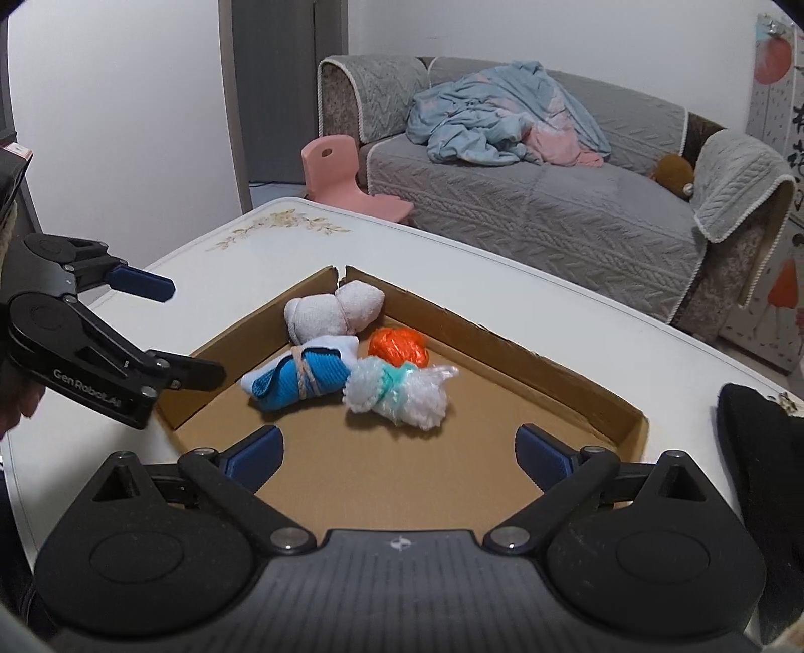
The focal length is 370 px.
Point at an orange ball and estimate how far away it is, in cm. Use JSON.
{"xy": [395, 345], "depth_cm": 30.3}
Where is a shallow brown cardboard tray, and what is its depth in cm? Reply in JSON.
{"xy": [350, 470], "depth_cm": 25.8}
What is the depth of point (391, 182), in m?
1.224
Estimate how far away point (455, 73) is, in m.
1.350
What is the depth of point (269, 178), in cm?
218.9
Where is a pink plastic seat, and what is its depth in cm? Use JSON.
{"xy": [330, 164], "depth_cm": 112.2}
